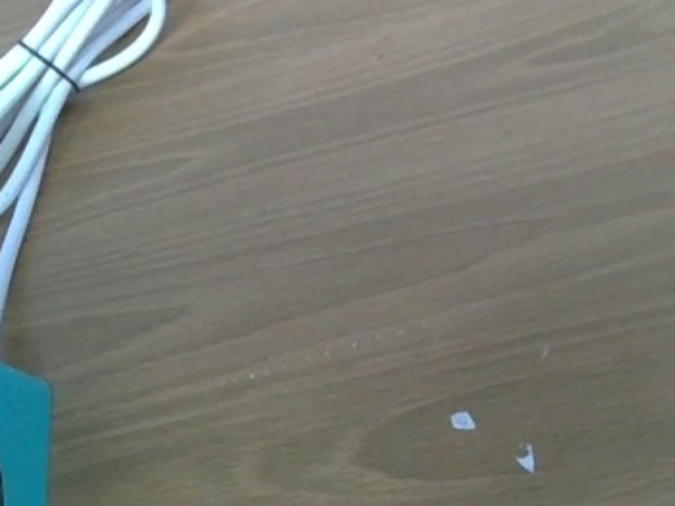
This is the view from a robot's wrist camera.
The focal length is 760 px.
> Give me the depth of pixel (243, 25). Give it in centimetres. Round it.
Around 35 cm
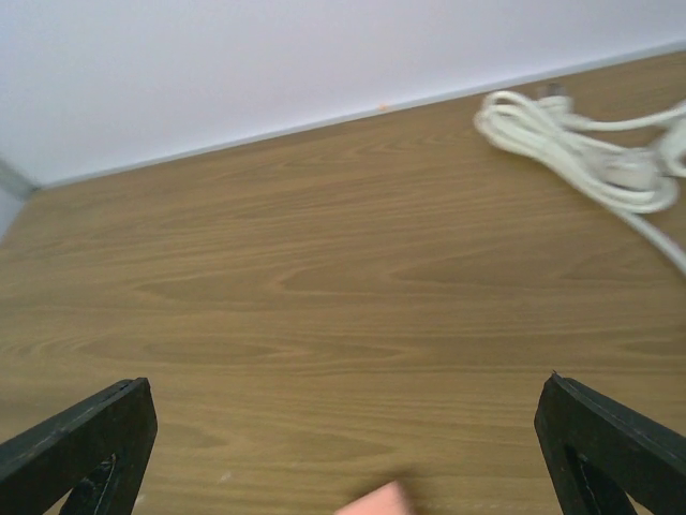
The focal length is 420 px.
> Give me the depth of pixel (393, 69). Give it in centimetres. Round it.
Around 48 cm
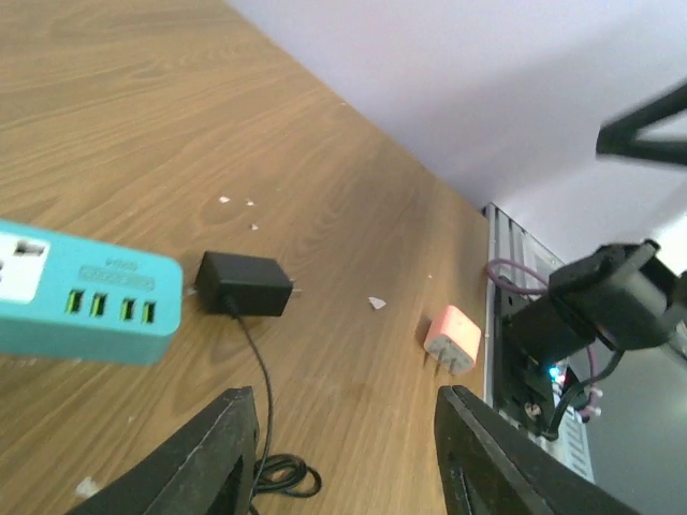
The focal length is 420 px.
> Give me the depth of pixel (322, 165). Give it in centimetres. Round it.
Around 45 cm
